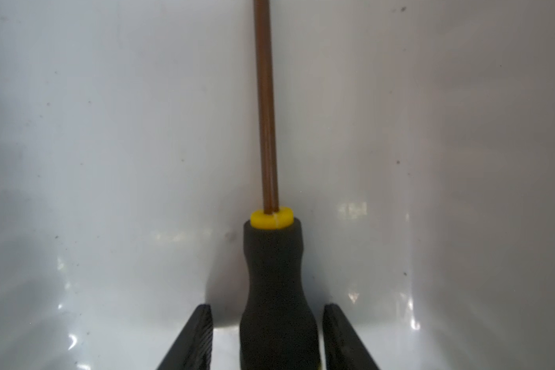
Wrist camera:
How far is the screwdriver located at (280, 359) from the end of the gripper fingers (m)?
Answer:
The distance from the fingertips to the screwdriver located at (280, 359) is 0.017 m.
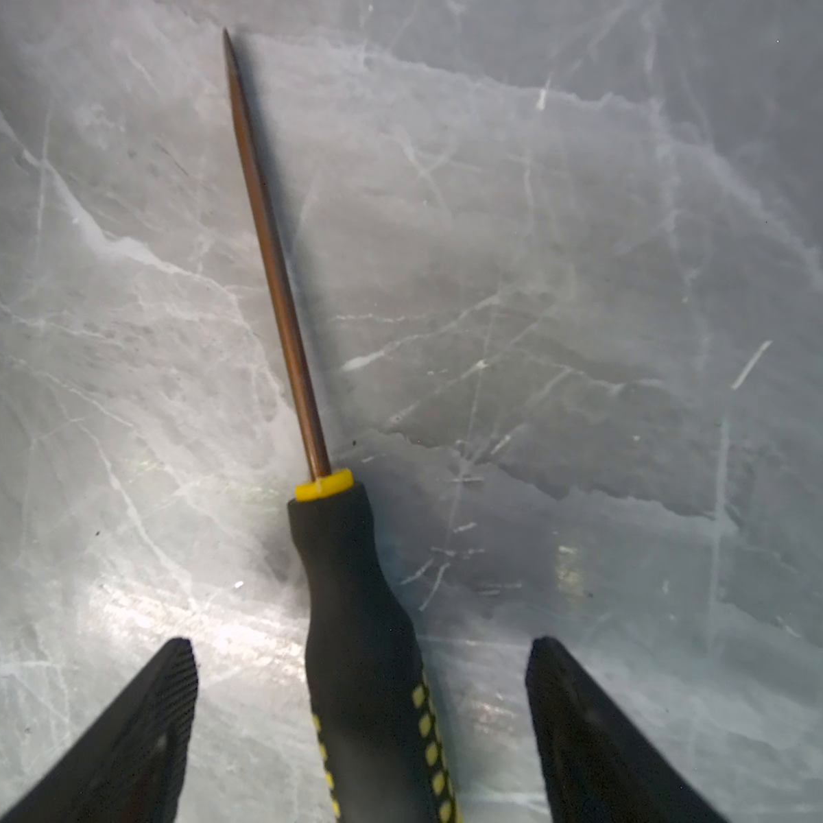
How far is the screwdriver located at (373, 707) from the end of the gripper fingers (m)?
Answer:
The distance from the fingertips to the screwdriver located at (373, 707) is 0.008 m.
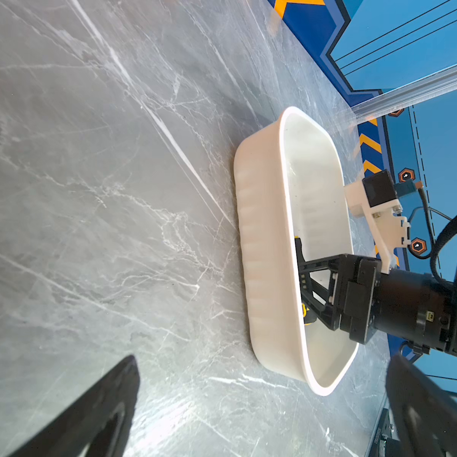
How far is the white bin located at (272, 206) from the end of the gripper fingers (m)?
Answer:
The distance from the fingertips to the white bin located at (272, 206) is 0.140 m.
